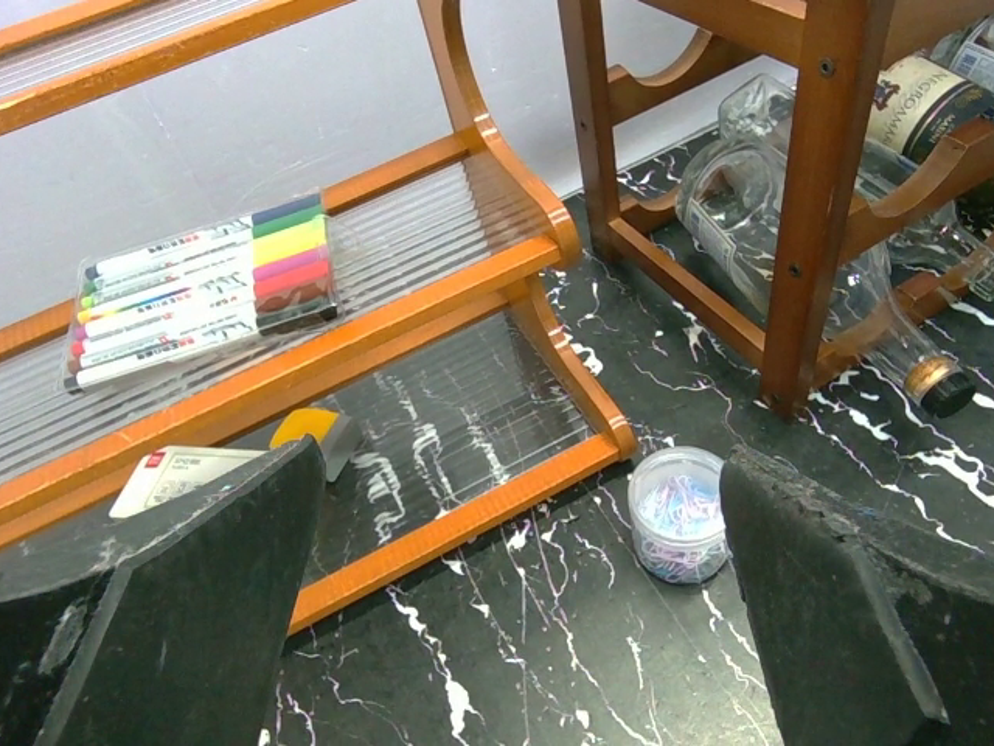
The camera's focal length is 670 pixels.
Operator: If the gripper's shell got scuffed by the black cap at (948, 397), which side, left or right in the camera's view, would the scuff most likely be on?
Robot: right
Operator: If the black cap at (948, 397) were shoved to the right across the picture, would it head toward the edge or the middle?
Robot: the edge
